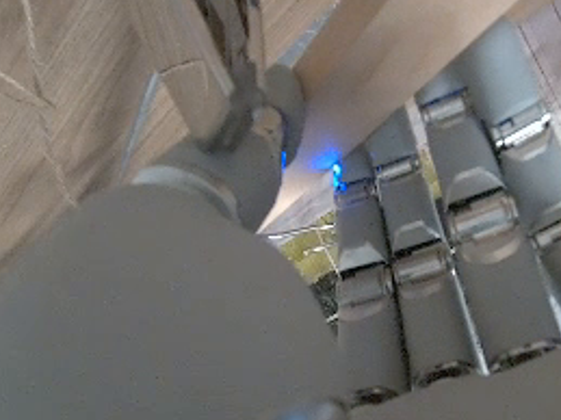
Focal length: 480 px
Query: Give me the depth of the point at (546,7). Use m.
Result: 0.496
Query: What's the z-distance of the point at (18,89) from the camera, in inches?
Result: 11.8
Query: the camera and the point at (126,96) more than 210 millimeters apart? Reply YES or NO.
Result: YES
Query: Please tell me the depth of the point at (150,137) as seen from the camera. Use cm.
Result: 40.3
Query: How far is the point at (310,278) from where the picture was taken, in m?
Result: 0.699
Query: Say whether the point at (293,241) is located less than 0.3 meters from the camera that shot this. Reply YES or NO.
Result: NO
